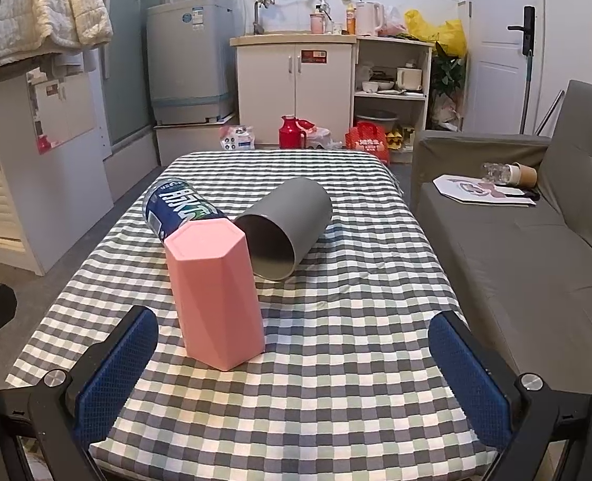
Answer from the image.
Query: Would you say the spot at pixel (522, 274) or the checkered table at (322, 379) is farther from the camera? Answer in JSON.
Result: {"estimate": "spot at pixel (522, 274)"}
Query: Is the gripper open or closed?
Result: The gripper is open.
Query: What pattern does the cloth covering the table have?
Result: The cloth has a checkered pattern of dark and light squares.
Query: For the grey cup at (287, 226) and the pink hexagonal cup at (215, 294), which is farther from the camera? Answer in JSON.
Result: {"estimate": "grey cup"}
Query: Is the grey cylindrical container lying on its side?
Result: Yes, the grey cylindrical container is lying on its side.
